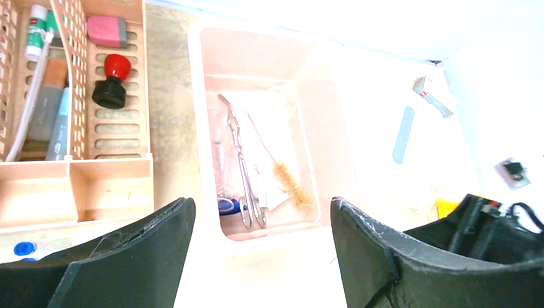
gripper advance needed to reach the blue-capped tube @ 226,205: 13.0cm
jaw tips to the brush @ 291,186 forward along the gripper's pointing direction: 18.8cm
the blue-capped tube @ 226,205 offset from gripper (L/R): Left 6.2cm
